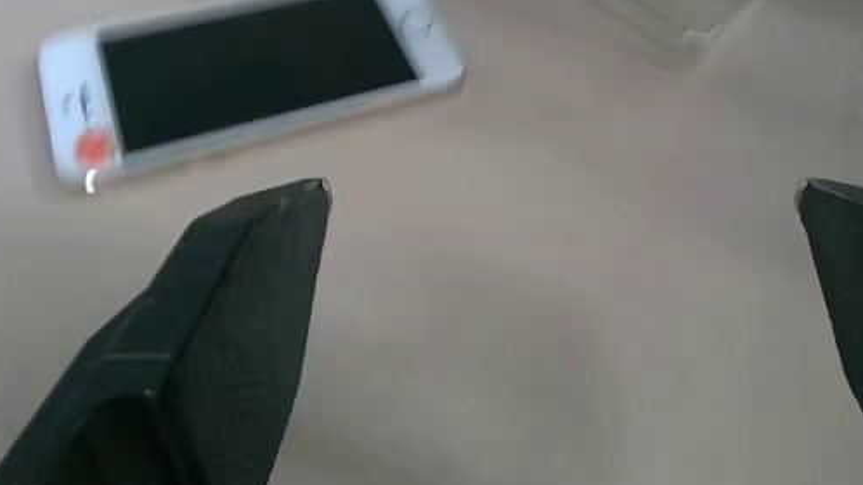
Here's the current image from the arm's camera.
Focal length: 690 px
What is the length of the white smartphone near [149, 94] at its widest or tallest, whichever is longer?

about 118 millimetres

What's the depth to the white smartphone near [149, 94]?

about 193 millimetres

